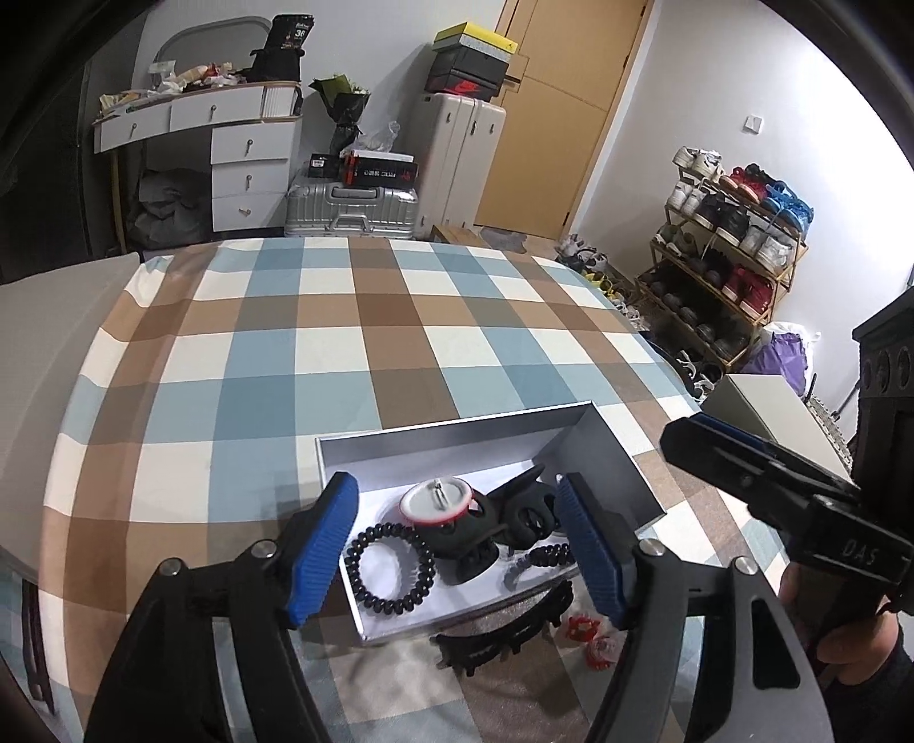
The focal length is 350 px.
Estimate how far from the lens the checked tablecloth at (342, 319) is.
Depth: 33.2 centimetres.
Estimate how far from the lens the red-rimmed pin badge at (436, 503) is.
Depth: 18.6 centimetres.
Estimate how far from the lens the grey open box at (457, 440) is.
Depth: 20.5 centimetres.
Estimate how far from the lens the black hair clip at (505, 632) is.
Depth: 16.1 centimetres.
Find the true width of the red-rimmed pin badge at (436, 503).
Something like 4.1 centimetres.
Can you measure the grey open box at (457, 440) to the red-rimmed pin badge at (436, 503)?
Best guess: 4.0 centimetres.
